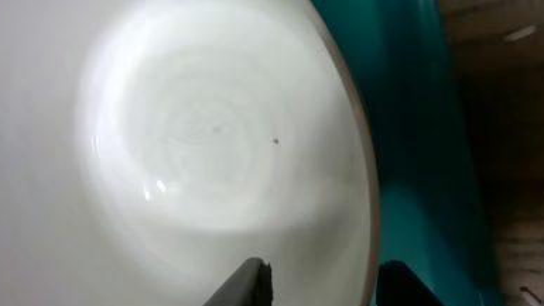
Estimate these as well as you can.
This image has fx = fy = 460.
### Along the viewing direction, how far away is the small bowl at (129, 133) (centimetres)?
I'd estimate 14.3 cm.

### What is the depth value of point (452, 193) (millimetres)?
That's 114 mm.

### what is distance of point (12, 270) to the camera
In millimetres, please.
I'd estimate 136 mm.

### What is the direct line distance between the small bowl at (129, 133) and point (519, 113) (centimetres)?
approx 10.9 cm

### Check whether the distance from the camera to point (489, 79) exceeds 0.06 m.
yes

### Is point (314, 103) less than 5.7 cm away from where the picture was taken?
no

